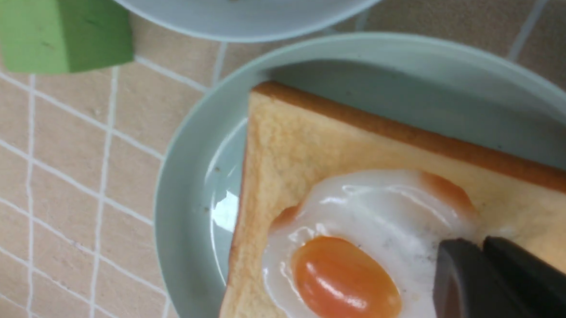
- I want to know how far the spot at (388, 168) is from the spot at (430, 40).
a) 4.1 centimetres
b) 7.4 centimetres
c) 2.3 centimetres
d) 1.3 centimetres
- a)
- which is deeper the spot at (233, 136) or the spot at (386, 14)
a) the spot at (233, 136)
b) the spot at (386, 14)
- a)
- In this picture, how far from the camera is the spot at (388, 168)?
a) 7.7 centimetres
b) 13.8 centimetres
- b)
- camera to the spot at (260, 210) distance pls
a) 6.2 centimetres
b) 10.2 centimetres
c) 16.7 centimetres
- c)
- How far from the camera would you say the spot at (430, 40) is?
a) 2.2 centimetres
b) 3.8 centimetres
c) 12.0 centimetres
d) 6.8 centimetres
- c)
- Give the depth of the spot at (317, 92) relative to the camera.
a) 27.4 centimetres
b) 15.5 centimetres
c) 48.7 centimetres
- b)
